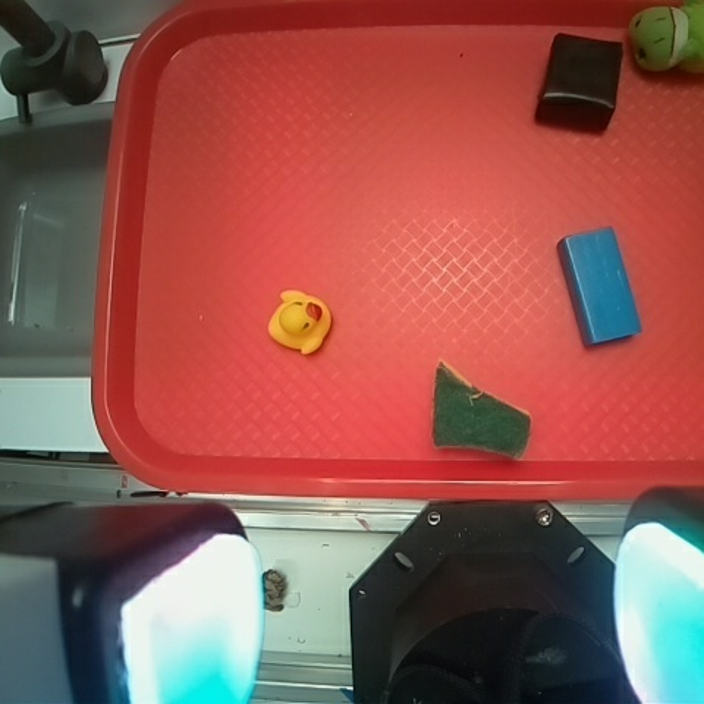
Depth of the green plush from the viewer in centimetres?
25.2
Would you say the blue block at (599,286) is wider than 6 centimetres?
No.
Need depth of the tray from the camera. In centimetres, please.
27.6
